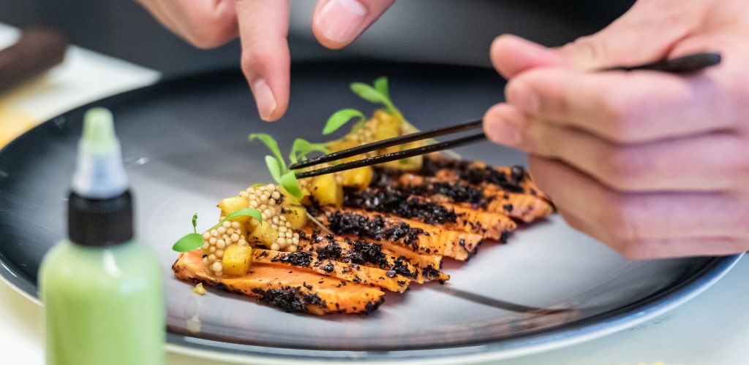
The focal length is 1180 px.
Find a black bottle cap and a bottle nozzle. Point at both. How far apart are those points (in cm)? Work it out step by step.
Black bottle cap: pixel (99, 220), depth: about 43.7 cm
Bottle nozzle: pixel (99, 158), depth: about 43.0 cm
Gap across the image: about 2.3 cm
Depth gap = 43.7 - 43.0 = 0.7 cm
Straight-line distance = sqrt(gap across the image^2 + depth gap^2) = sqrt(2.3^2 + 0.7^2) = 2.4 cm
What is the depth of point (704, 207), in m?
0.525
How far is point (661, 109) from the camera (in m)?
0.477
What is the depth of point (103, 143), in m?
0.426
